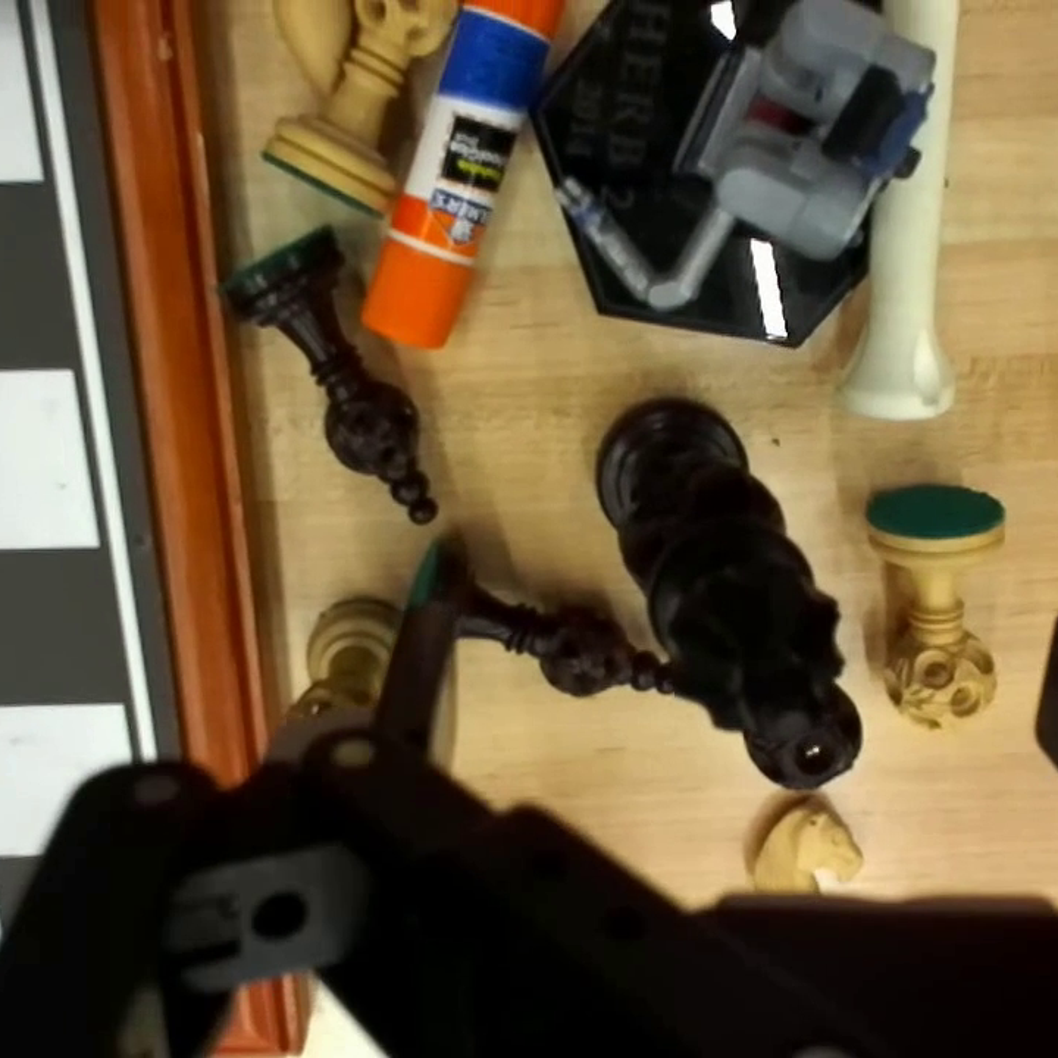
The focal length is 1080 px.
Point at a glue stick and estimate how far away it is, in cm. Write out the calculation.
Position in the image: (422, 291)
Edge pixels: (417, 150), (502, 179)
Size in the image = sqrt((502 - 417)**2 + (179 - 150)**2) = 90 px
Real size ~ 1.8 cm
Distance from the camera = focal length * real size / size in the image = 1080 * 1.8 / 90 = 21.6 cm
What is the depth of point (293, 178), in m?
0.239
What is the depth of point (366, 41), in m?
0.217
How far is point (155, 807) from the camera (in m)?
0.102
